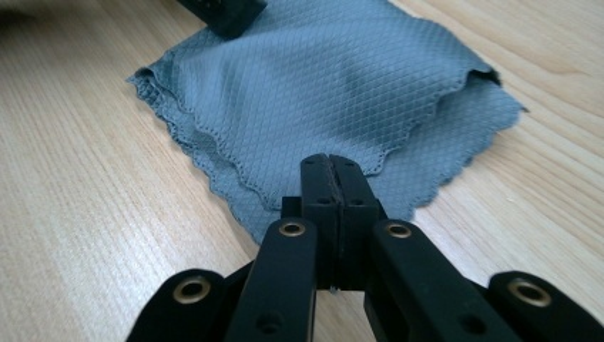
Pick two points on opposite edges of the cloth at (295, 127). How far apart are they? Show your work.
Real size ≈ 10.3 cm
Endpoints: (213, 192), (432, 21)
Size in pixels = √((432 - 213)² + (192 - 21)²) = 278 px
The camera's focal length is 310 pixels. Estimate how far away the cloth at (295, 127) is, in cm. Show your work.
Depth = focal length × real size / size in pixels = 310 × 10.3 / 278 = 11.5 cm
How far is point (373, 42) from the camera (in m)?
0.105
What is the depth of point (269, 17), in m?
0.141
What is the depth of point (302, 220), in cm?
7.2
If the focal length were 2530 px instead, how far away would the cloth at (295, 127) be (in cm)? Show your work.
Depth = focal length × real size / size in pixels = 2530 × 10.3 / 278 = 93.7 cm
